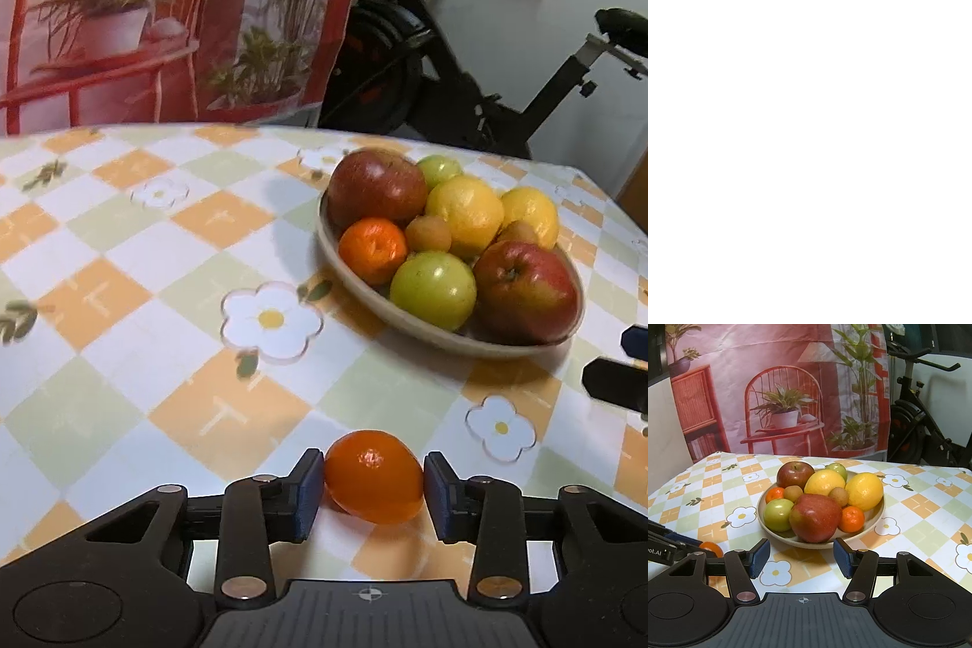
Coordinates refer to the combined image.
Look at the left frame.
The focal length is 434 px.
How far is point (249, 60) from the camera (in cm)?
82.4
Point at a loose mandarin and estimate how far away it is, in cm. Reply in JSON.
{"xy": [375, 479], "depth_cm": 14.9}
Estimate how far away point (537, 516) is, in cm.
9.8
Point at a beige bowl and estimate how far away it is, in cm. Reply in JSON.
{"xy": [441, 336], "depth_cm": 21.9}
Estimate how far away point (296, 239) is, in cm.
27.8
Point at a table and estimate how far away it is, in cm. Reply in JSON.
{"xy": [90, 267], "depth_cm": 21.9}
